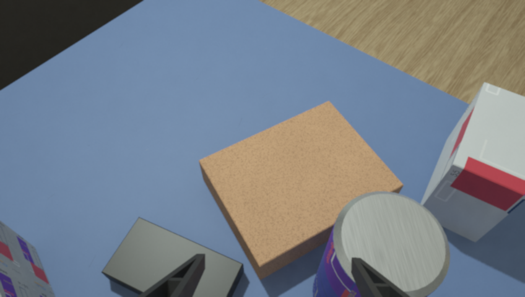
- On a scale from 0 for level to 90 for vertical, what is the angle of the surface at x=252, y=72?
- 0°
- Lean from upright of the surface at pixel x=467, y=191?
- 0°
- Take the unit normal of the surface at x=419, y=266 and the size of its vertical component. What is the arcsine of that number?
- 90°
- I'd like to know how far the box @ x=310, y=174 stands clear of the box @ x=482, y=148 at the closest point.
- 22mm
